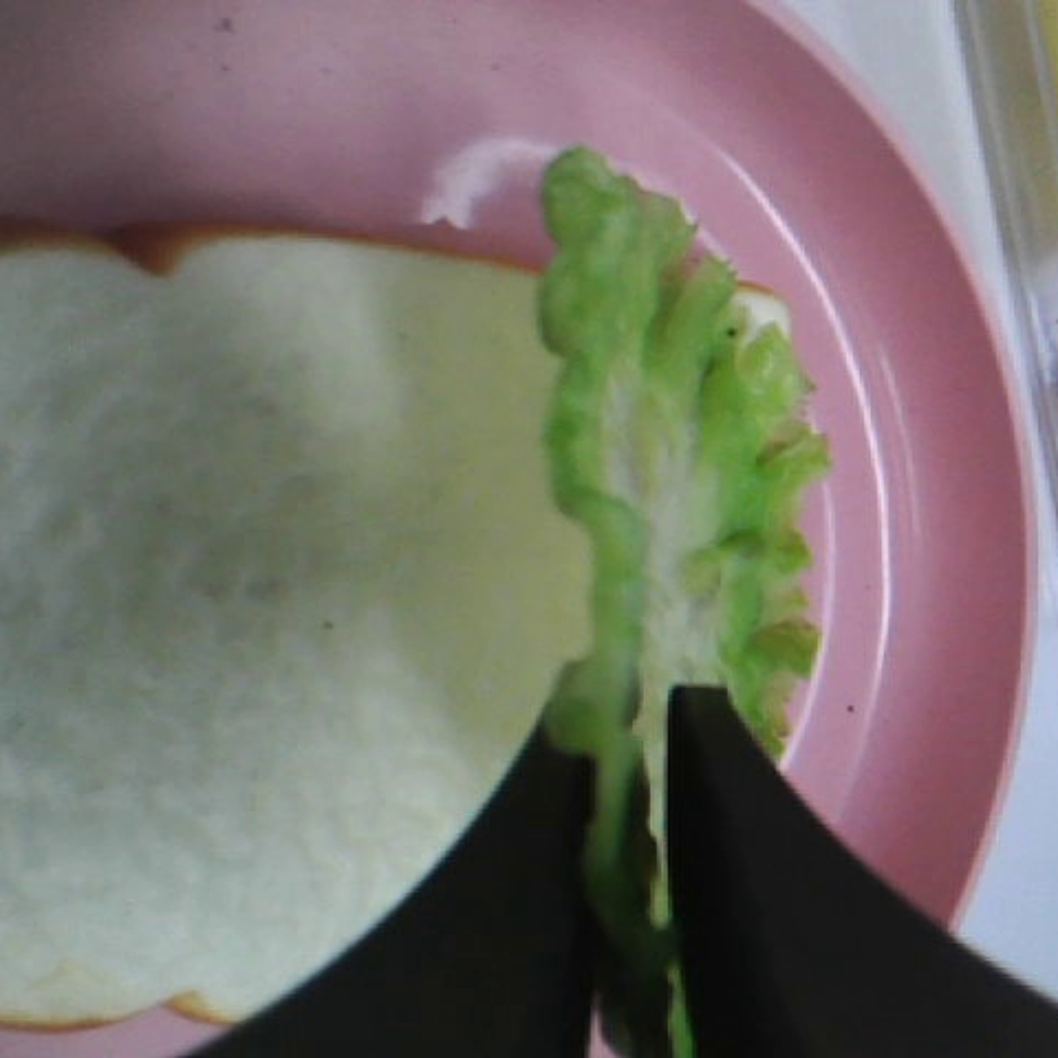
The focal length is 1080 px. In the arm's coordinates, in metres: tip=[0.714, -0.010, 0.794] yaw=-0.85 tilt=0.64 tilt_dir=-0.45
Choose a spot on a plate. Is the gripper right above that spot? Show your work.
Plate: pixel (408, 122)
Spot straight below the gripper: (480, 683)
Error right in the image ≈ -0.001 m
Error up in the image ≈ 0.076 m
Image right, in the arm's axes = (cos(yaw), sin(yaw)) = (cos(-0.85), sin(-0.85)) = (0.660, -0.751)
Image up, in the arm's axes = (-sin(yaw), cos(yaw)) = (0.751, 0.660)
Move = error right · image right + error up · image up = -0.001 · (0.660, -0.751) + 0.076 · (0.751, 0.660) = (0.056, 0.051) m
Goal = tip + move = (0.714, -0.010) + (0.056, 0.051) = (0.770, 0.041) m
Distance to move = √(0.056² + 0.051²) = 0.076 m
Lined up (within 0.02 m)? 0.076 ≥ 0.02, so no
